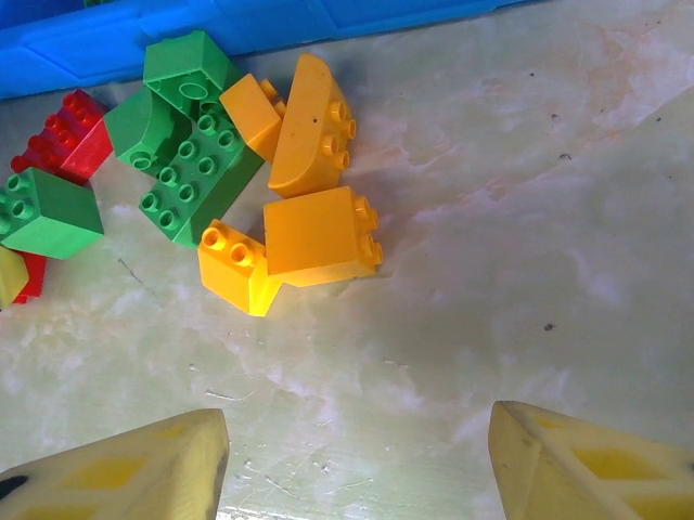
Q1. Suppose a robot must pull the green lego at (49, 213), not push it, so it ends up further off-centre in the image. Which side of the green lego at (49, 213) should the gripper hold, right or left?
A1. left

Q2. Would the small green brick at (148, 129) be on the right or left hand side of a person looking over the camera's shoulder?
A2. left

